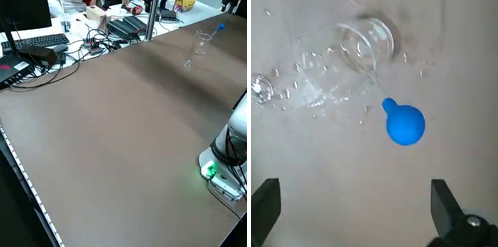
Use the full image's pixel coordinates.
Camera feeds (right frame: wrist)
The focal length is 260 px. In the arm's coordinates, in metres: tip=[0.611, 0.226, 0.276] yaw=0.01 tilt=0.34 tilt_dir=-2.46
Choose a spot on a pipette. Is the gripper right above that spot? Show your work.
Pipette: pixel (405, 124)
Going straight down, the gripper lands at: (384, 129)
Offset right in the image ≈ 0.018 m
Offset up in the image ≈ 0.011 m
Image right, in the arm's axes = (cos(yaw), sin(yaw)) = (cos(0.01), sin(0.01)) = (1.000, 0.010)
Image up, in the arm's axes = (-sin(yaw), cos(yaw)) = (-0.010, 1.000)
Move = offset right * image right + offset up * image up = 0.018 * (1.000, 0.010) + 0.011 * (-0.010, 1.000) = (0.018, 0.011) m
New position = tip + move = (0.611, 0.226) + (0.018, 0.011) = (0.629, 0.237) m
Length of the move = sqrt(0.018^2 + 0.011^2) = 0.021 m
Lined up (within 0.02 m)? 0.021 >= 0.02, so no
